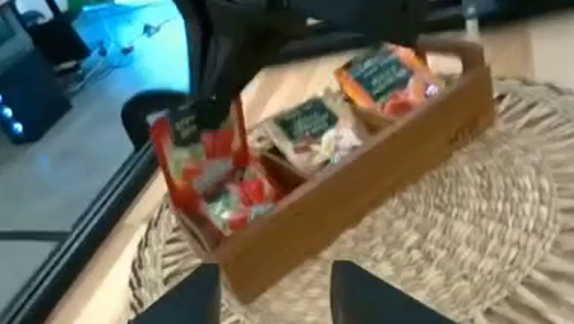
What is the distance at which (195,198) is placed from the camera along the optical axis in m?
0.326

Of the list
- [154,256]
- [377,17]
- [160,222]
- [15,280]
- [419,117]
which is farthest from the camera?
[15,280]

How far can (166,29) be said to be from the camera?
4254mm

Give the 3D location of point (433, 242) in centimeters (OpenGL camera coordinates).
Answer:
(9.1, -5.1, -31.8)

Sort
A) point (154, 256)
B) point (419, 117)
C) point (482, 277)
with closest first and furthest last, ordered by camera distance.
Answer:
point (482, 277)
point (419, 117)
point (154, 256)

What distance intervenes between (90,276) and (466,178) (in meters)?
0.309

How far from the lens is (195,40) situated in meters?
0.268

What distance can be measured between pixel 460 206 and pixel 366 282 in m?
0.264

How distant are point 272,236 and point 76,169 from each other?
251.1cm

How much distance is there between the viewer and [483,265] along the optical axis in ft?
0.961

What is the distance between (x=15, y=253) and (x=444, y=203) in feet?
7.215

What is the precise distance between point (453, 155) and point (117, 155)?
93.81 inches

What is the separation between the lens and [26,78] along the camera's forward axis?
3142 millimetres

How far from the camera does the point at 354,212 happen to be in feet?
1.139

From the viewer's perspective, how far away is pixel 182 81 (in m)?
3.040

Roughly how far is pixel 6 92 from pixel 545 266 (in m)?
3.391

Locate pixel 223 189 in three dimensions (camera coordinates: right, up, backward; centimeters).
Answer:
(-4.4, -1.9, -33.7)

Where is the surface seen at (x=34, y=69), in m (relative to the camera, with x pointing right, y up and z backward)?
(-1.700, 0.626, -3.191)

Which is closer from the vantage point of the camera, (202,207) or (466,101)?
(202,207)

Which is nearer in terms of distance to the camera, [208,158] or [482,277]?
[482,277]

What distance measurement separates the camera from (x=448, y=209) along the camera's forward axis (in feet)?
1.110

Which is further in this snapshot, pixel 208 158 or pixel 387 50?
pixel 387 50

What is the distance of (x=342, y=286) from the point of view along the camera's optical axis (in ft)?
0.310
